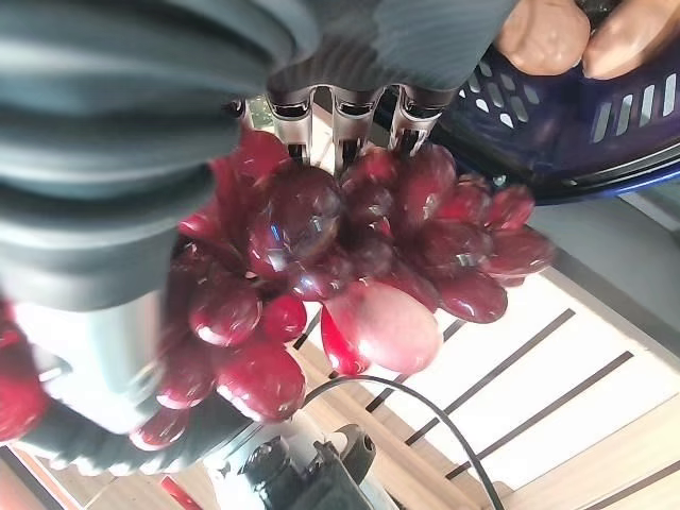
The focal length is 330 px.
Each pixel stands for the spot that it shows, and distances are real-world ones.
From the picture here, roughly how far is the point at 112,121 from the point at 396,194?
89 mm

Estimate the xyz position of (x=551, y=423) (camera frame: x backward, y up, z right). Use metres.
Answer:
(-0.436, -0.200, 0.298)

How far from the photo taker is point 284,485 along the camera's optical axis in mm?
147

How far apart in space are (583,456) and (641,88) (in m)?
0.42

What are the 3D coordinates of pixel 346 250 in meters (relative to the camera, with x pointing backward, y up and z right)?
(-0.099, 0.006, 0.007)

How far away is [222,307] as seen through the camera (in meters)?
0.09

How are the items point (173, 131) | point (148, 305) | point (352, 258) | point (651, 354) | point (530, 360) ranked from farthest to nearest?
point (530, 360)
point (651, 354)
point (352, 258)
point (148, 305)
point (173, 131)

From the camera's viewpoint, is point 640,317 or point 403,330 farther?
point 640,317

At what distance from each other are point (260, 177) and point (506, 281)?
96 mm

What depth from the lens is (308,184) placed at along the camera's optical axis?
0.09 m

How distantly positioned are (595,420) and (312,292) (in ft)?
1.62

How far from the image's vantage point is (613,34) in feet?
0.98

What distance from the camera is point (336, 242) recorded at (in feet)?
0.32

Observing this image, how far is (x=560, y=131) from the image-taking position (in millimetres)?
344

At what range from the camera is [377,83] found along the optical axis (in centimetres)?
7.8

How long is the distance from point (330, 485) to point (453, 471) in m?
0.46

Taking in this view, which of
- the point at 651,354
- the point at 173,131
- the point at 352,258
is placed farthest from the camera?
the point at 651,354

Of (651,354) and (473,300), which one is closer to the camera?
(473,300)

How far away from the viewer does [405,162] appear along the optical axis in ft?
0.38

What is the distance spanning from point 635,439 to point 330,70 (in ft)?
1.70

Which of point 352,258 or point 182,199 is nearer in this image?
point 182,199

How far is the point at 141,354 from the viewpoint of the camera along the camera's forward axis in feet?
0.24

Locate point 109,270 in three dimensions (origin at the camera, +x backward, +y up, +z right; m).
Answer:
(-0.052, 0.000, -0.033)
